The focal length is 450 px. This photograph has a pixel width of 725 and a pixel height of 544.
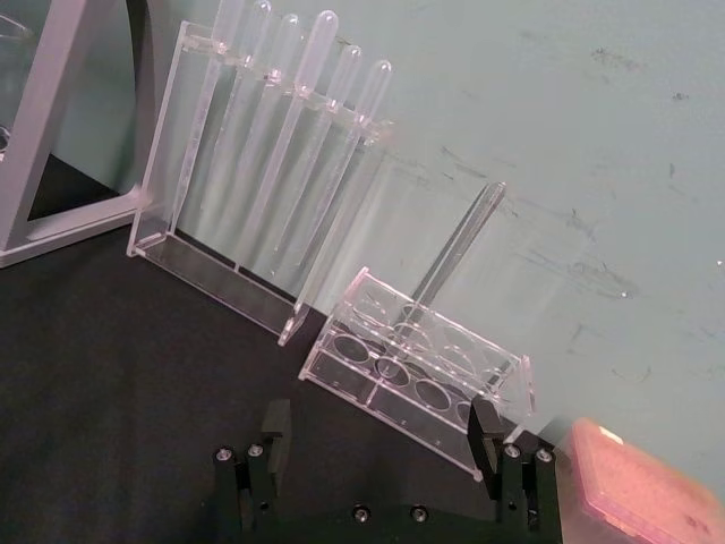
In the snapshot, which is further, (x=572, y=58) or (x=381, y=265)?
(x=381, y=265)

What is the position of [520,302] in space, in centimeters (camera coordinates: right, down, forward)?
(13.2, 2.4, 36.4)

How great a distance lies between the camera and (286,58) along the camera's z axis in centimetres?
30.1

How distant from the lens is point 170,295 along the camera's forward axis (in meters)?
0.347

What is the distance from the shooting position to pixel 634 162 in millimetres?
306

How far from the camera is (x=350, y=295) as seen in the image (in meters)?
0.346

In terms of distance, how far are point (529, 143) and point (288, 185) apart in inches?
7.64

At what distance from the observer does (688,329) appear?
33.4cm

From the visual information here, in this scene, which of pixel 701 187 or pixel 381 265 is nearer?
pixel 701 187

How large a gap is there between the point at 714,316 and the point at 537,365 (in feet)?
0.429

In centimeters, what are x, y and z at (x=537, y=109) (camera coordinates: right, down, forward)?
(12.5, -11.5, 31.2)

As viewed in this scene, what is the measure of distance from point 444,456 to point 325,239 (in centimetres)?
18.9

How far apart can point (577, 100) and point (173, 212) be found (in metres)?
0.319

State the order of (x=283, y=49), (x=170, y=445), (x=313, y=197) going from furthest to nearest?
(x=313, y=197)
(x=283, y=49)
(x=170, y=445)

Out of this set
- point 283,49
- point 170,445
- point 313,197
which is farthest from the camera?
point 313,197

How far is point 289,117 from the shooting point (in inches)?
13.96

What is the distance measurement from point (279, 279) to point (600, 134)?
0.937ft

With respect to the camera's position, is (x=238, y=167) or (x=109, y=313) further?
(x=238, y=167)

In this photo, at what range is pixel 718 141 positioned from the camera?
28.8 cm

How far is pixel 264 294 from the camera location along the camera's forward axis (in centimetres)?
39.7

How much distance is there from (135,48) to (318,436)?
1.019 ft

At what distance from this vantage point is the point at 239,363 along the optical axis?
318 mm

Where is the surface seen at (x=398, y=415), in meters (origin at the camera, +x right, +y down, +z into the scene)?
(0.029, 0.109, 0.339)
